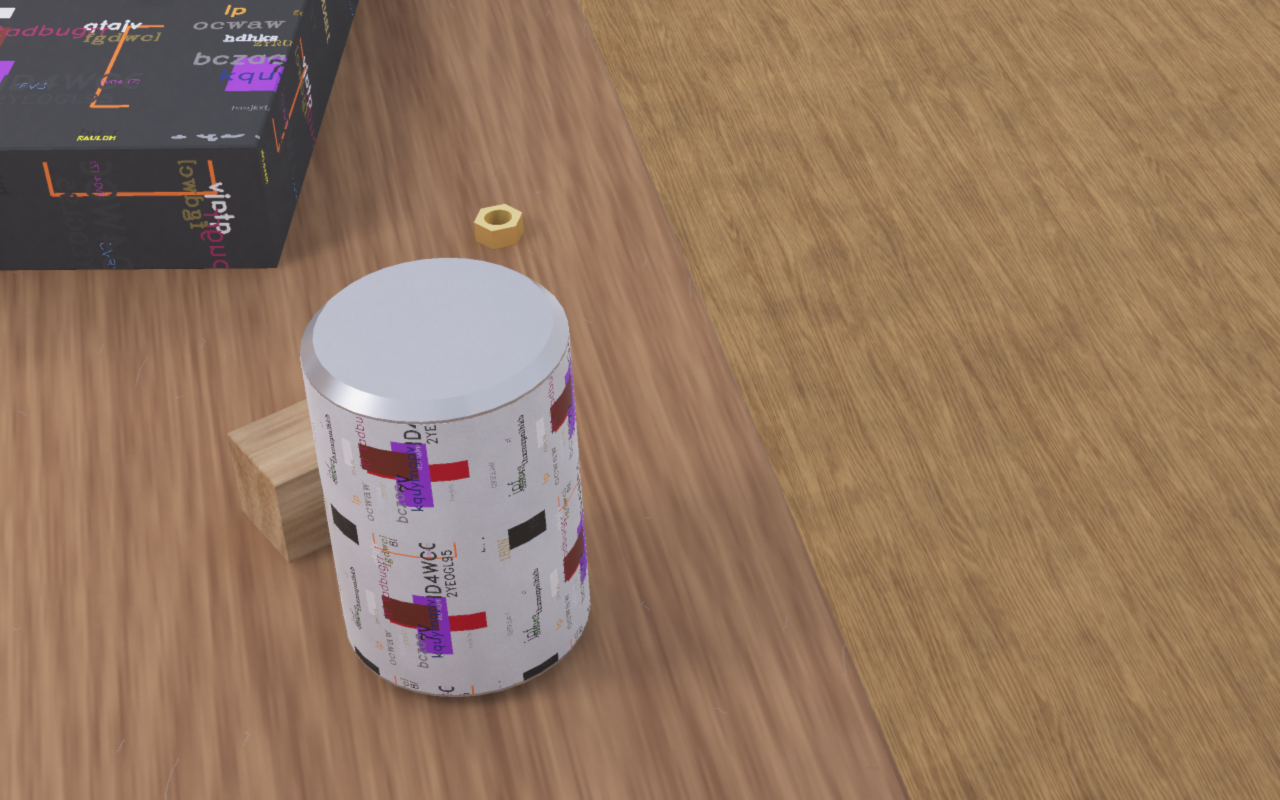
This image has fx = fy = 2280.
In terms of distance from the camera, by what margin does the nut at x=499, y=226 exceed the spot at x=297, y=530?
0.136 metres more distance.
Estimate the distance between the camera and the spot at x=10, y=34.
Approximately 0.886 metres.
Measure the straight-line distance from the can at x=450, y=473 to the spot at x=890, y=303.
I get 1.794 metres.
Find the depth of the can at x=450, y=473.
It's about 0.610 metres away.
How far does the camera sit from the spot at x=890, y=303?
2.372 metres from the camera.
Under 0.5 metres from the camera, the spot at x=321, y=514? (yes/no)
no
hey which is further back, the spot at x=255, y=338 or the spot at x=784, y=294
Looks like the spot at x=784, y=294.
